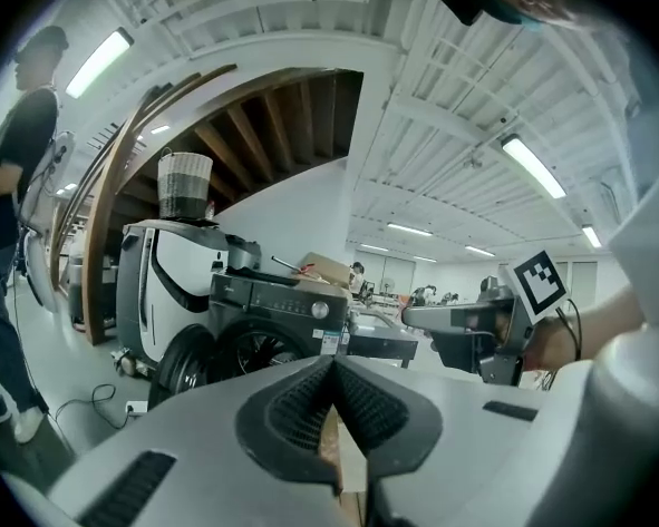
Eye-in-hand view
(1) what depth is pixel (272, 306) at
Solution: 637 millimeters.
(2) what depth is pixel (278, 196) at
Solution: 2068 millimeters.
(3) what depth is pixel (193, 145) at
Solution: 1026 millimeters.
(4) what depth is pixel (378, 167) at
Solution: 2419 millimeters.
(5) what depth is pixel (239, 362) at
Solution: 696 millimeters.
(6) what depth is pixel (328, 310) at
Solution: 644 millimeters.
